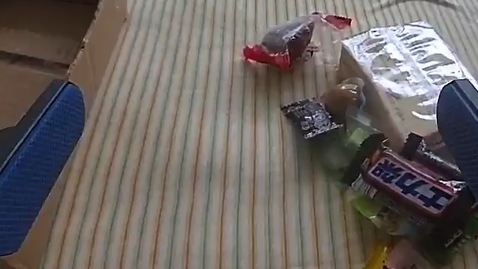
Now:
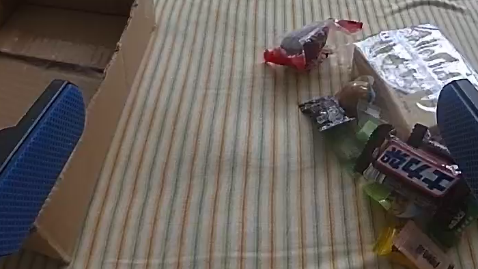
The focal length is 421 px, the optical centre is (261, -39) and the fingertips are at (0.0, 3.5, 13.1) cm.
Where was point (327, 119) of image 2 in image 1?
[313, 125]
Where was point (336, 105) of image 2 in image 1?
[323, 109]
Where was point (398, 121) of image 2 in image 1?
[390, 129]
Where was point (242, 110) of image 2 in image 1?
[220, 114]
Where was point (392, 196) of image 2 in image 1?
[383, 212]
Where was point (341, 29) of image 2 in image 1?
[327, 25]
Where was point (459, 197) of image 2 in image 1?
[458, 216]
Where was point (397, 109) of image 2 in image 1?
[389, 116]
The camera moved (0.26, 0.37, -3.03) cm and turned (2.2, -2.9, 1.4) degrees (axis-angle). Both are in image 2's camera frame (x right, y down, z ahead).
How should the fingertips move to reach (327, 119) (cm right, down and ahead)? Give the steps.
Same point in image 1: (313, 125)
Lens distortion: significant, but it mostly cancels in the depth
Without the rotation = (313, 125) rotated by (-2.2, 2.9, -1.4) degrees = (340, 144)
Parallax in y = 144 - 119 = 25 px
Pixels from centre = 144 - (-39) = 183 px
Depth = (focal length × move down - pixels from centre × move ahead) / parallax = (421 × 0.37 - 183 × (-3.03)) / 25 = (155.77 - (-554.49)) / 25 = 710.26 / 25 = 28.4 cm
Right of the camera ≈ 4.7 cm
Down from the camera ≈ 11.3 cm
Offset = (right, down, depth) - fingertips = (4.7, 11.3, 28.4) - (0.0, 3.5, 13.1) = (4.7, 7.8, 15.3) cm
Would closing now pinch that exact spot? no
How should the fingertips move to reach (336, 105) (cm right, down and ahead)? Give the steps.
Same point in image 1: (323, 109)
Lens distortion: small
Without the rotation = (323, 109) rotated by (-2.2, 2.9, -1.4) degrees = (350, 127)
Parallax in y = 127 - 105 = 22 px
Pixels from centre = 127 - (-39) = 166 px
Depth = (focal length × move down - pixels from centre × move ahead) / parallax = (421 × 0.37 - 166 × (-3.03)) / 22 = (155.77 - (-502.98)) / 22 = 658.75 / 22 = 29.9 cm
Right of the camera ≈ 5.7 cm
Down from the camera ≈ 10.8 cm
Offset = (right, down, depth) - fingertips = (5.7, 10.8, 29.9) - (0.0, 3.5, 13.1) = (5.7, 7.3, 16.8) cm
Would closing now pinch that exact spot? no
